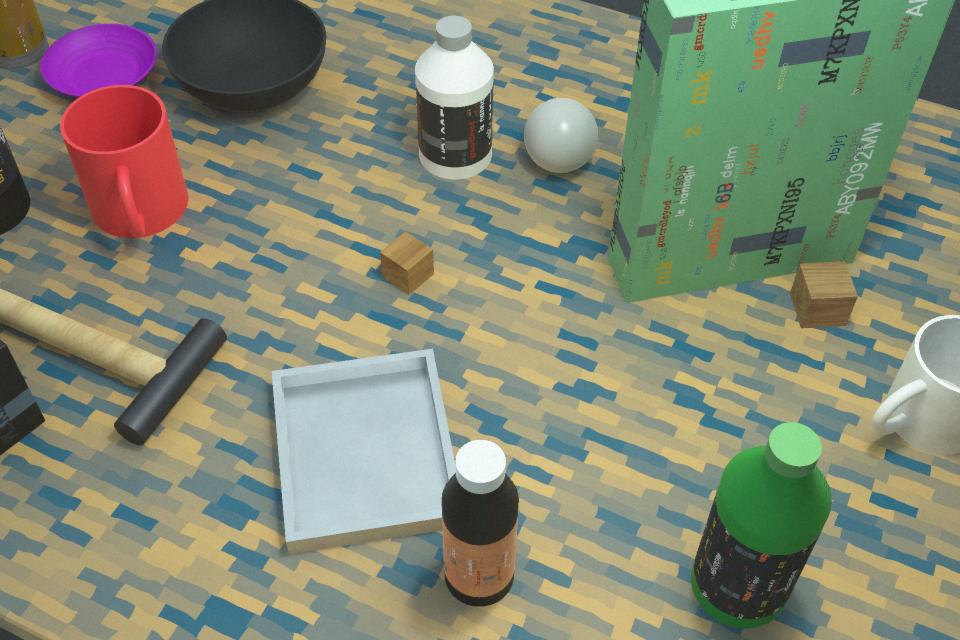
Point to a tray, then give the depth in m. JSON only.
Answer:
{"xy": [361, 450], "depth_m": 0.866}

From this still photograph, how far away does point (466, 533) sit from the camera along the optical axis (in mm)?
714

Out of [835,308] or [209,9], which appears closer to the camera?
[835,308]

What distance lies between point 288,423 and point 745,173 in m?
0.395

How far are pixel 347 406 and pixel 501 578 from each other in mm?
199

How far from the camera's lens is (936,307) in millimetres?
961

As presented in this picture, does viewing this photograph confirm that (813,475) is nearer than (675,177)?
Yes

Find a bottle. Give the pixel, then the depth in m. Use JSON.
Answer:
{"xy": [762, 528], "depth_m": 0.686}

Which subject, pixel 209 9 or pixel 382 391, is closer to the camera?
pixel 382 391

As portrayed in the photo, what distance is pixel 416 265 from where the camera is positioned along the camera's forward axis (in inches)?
37.35

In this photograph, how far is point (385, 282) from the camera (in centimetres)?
97.4

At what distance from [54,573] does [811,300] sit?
1.979 ft

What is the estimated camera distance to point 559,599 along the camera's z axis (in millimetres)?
795

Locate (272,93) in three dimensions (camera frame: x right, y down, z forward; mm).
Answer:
(-189, -207, 1054)

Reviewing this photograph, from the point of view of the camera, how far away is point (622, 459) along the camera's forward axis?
0.866 meters

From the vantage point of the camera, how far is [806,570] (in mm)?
810

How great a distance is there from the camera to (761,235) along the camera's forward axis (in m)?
0.932

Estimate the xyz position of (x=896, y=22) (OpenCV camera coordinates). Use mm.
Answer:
(283, -202, 785)
